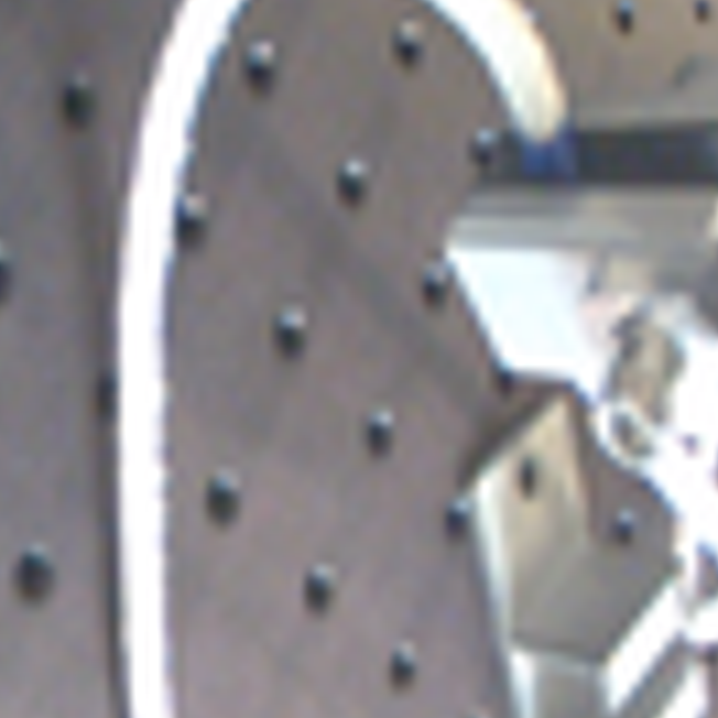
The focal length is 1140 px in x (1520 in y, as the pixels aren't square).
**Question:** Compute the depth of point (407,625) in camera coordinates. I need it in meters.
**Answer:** Somewhere near 0.215 meters.

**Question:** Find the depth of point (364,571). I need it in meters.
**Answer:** Its depth is about 0.208 meters.

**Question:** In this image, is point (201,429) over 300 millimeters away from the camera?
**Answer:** no

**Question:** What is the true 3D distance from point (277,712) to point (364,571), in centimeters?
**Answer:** Roughly 2.6 centimeters.

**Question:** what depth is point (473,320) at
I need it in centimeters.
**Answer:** Approximately 22.5 centimeters.

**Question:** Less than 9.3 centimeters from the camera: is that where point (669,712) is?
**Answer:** no

